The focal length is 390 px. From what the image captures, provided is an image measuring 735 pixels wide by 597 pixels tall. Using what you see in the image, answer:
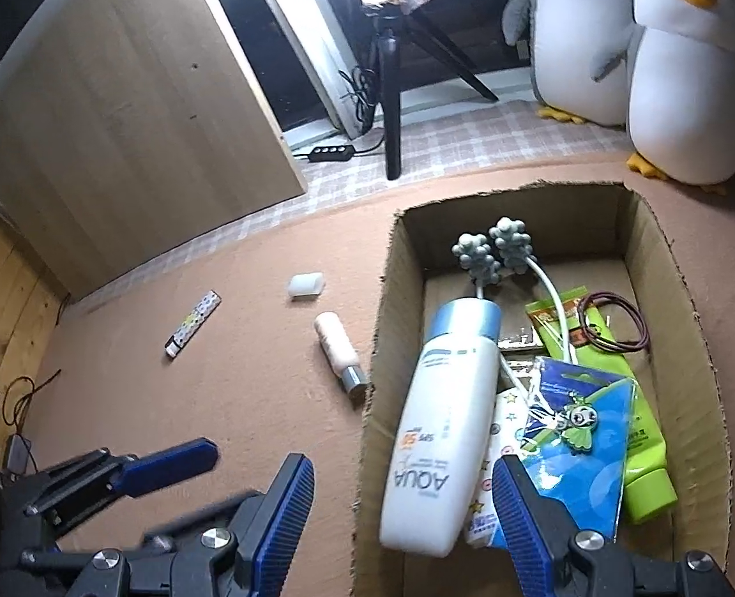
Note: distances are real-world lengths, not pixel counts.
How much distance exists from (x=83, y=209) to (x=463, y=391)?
1.996 ft

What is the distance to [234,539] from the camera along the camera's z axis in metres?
0.071

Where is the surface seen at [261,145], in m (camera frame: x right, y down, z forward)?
(-0.123, -0.180, 0.424)

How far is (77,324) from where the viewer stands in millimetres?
574

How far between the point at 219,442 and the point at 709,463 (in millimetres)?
334

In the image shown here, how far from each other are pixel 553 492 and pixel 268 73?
2.031 ft

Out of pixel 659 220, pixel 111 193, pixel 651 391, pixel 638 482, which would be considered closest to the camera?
pixel 638 482

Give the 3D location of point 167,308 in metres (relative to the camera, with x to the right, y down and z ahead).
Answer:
(-0.245, 0.005, 0.443)

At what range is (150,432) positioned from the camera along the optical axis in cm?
33.6

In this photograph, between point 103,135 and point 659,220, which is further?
point 103,135

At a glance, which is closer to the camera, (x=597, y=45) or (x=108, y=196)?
(x=597, y=45)

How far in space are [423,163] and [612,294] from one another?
0.844ft

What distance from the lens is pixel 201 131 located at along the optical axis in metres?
0.412

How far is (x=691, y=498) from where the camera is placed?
125mm

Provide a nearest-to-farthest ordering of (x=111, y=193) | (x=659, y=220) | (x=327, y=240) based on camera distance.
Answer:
(x=659, y=220) < (x=327, y=240) < (x=111, y=193)

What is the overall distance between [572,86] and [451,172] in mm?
169

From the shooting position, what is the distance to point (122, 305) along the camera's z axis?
512 millimetres

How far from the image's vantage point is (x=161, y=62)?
350mm

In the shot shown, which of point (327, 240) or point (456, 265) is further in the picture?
point (327, 240)

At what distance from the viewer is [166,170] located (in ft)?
1.471

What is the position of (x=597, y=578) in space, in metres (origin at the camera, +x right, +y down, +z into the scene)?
(0.043, 0.052, 0.052)

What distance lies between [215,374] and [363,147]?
0.324m

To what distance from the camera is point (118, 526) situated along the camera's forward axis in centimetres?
28.9
